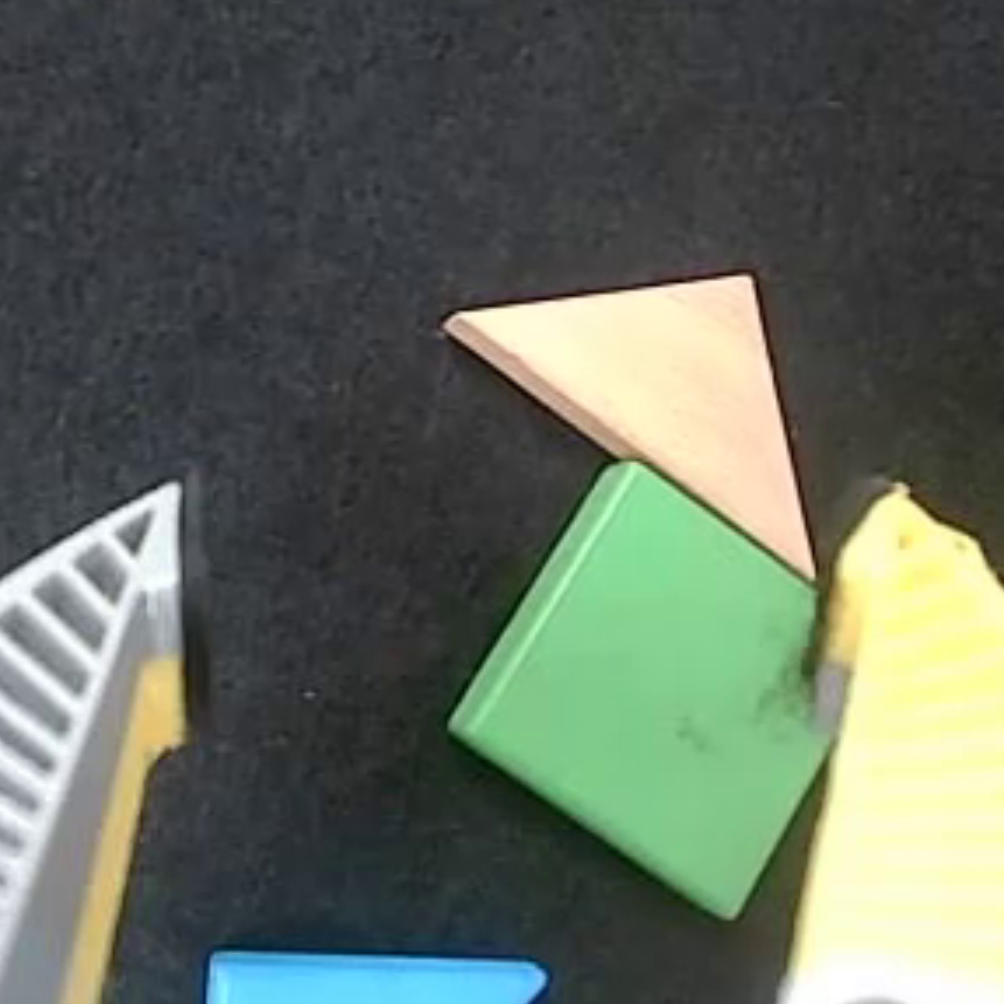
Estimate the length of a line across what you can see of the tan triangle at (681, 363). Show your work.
Physical size ≈ 2.6 cm
Edges: (623, 457), (739, 273)
Size in the image = √((739 − 623)² + (457 − 273)²) = 218 px
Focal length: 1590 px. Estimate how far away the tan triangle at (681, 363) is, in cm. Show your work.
Depth = focal length × physical size / size in the image = 1590 × 2.6 / 218 = 19.0 cm
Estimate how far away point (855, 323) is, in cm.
18.5
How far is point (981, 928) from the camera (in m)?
0.093
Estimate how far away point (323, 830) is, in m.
0.167
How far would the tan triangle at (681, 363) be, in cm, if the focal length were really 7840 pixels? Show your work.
Depth = focal length × physical size / size in the image = 7840 × 2.6 / 218 = 93.5 cm
